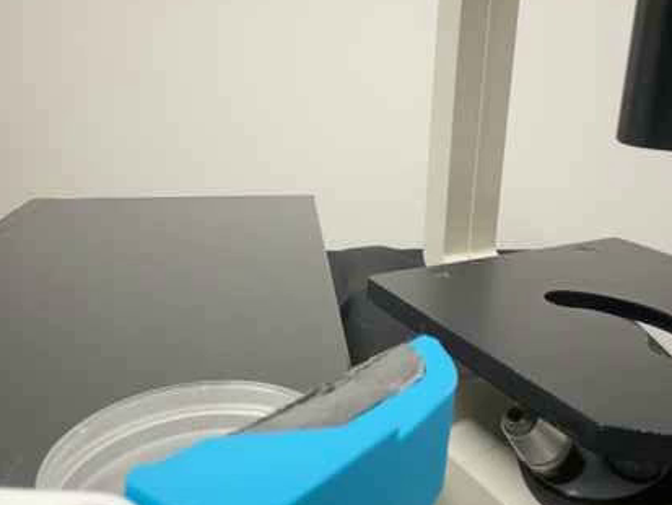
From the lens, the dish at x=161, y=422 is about 254 mm away.
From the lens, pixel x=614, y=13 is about 903 mm away.
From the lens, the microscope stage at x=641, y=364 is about 276 mm away.
